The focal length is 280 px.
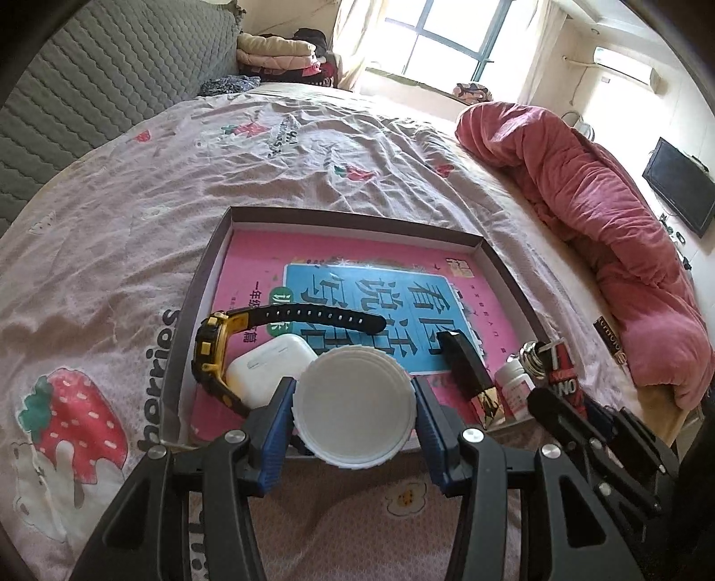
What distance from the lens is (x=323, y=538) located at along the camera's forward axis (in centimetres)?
12.0

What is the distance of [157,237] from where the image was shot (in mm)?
224

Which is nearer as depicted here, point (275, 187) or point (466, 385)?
point (466, 385)

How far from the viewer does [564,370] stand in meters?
0.115

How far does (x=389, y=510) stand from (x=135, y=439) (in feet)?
0.553

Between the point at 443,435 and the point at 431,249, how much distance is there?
270 mm

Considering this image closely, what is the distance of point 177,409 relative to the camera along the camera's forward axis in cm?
12.8

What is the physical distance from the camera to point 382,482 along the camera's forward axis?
0.496ft

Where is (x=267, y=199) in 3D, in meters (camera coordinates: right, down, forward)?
(-0.110, -0.142, 0.312)

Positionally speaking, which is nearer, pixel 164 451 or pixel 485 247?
pixel 164 451

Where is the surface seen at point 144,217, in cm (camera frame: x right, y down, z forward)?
(-24.4, -11.0, 23.4)

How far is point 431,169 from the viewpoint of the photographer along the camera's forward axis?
0.525 meters

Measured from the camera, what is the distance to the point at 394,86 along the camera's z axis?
2006 millimetres

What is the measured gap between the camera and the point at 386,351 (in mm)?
206

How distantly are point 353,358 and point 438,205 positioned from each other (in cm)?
37.5

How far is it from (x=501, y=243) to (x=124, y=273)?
1.663ft

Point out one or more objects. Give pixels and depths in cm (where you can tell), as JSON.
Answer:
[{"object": "round white lid", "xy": [355, 407], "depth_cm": 10.2}, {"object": "shallow box", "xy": [196, 286], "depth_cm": 17.7}, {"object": "white earbud case", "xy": [267, 371], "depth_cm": 15.3}, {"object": "black stick", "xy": [464, 371], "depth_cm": 19.1}, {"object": "bed", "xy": [111, 267]}, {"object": "small white bottle", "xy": [513, 389], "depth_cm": 18.4}]

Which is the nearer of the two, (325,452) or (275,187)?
(325,452)
